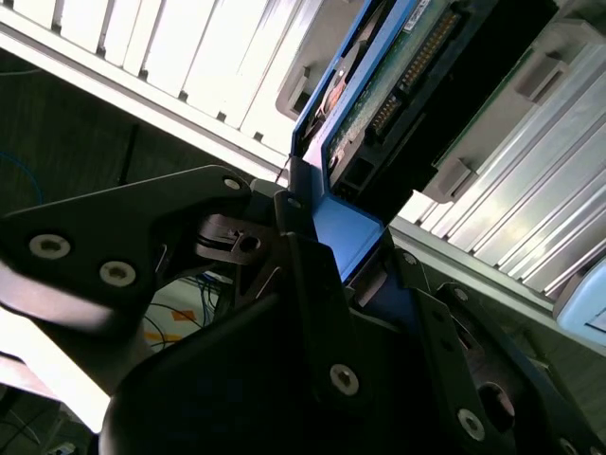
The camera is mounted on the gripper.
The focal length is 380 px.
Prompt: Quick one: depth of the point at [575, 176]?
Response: 381 mm.

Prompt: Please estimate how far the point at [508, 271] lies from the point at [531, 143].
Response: 162 mm.

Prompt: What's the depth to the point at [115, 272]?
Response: 69 mm.

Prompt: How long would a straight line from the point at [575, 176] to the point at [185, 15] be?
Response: 407 mm.

